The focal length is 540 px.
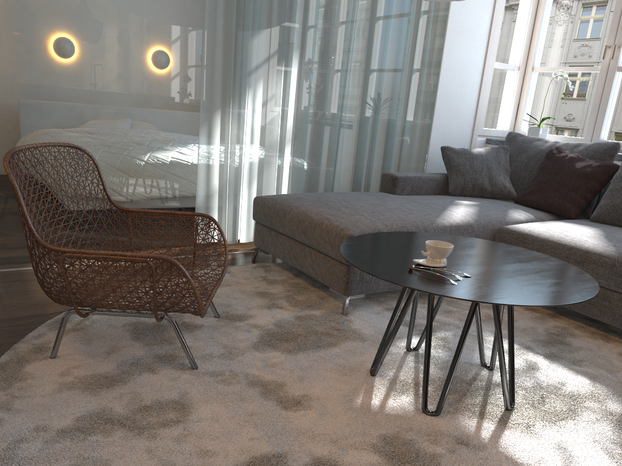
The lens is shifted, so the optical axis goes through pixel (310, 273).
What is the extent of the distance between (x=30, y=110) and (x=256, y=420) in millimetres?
1957

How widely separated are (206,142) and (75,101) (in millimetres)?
722

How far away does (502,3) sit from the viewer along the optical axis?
4.02 m

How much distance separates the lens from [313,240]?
8.66ft

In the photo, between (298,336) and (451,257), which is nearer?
(451,257)

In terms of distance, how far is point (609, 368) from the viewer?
2.21 metres

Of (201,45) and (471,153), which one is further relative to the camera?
(471,153)

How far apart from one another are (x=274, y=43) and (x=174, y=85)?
26.2 inches

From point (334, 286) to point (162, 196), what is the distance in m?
1.20

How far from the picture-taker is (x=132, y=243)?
2.34 meters

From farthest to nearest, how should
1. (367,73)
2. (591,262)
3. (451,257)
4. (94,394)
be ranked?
(367,73) > (591,262) > (451,257) > (94,394)

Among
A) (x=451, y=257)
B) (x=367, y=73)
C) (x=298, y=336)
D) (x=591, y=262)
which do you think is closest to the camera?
(x=451, y=257)

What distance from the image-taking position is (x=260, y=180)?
3371 mm

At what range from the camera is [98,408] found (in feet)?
5.33

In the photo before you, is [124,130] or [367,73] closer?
[124,130]

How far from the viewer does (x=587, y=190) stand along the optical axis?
318 cm

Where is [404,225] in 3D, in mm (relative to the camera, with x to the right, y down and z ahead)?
(455, -234, 2619)

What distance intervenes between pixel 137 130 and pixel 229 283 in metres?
0.96

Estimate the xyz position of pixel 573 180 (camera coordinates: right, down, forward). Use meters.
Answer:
(1.58, -0.56, 3.24)

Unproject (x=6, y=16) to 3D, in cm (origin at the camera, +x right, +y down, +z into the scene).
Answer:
(-138, -116, 243)

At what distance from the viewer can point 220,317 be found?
7.81 feet

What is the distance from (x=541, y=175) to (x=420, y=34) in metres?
1.28

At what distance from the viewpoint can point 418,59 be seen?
3757mm
